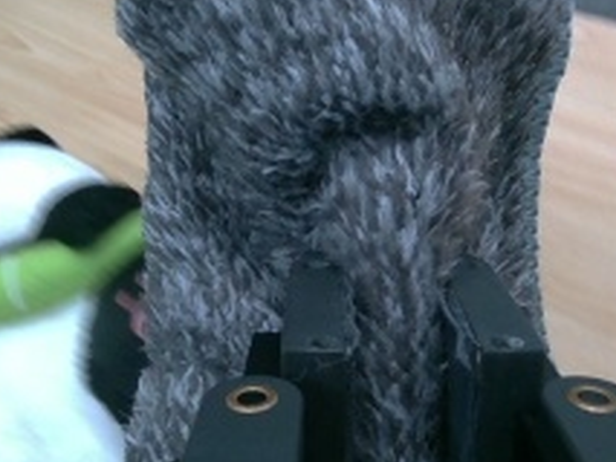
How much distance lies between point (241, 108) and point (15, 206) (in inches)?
5.54

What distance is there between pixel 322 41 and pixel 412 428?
5.7 cm

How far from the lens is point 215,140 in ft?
0.334

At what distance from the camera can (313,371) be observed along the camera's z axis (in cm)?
7.5

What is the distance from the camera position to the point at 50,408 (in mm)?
163

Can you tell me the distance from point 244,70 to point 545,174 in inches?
9.44

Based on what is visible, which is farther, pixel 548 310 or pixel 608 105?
pixel 608 105

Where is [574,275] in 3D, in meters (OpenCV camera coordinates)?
(0.114, 0.019, 0.263)

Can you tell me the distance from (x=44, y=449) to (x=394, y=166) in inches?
4.75

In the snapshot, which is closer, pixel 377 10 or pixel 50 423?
pixel 377 10

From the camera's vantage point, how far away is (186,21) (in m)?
0.098

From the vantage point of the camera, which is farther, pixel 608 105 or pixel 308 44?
pixel 608 105

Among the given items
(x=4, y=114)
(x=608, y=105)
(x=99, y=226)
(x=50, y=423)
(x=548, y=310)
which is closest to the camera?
(x=50, y=423)

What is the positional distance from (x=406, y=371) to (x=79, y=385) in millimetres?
112

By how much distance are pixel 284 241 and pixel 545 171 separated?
0.234 meters

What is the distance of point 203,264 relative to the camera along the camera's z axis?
0.109 metres

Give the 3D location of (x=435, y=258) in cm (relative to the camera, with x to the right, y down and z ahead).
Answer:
(1.9, 0.4, 9.2)

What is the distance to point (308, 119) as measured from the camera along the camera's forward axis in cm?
9.4

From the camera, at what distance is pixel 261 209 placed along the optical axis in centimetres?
10.3

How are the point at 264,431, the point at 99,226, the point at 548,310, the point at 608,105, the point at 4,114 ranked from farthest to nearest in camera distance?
the point at 4,114 > the point at 608,105 > the point at 548,310 > the point at 99,226 > the point at 264,431

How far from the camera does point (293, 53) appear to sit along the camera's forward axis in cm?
9.4

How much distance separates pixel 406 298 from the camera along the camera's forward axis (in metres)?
0.088

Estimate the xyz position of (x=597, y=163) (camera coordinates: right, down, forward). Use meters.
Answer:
(0.140, -0.033, 0.300)
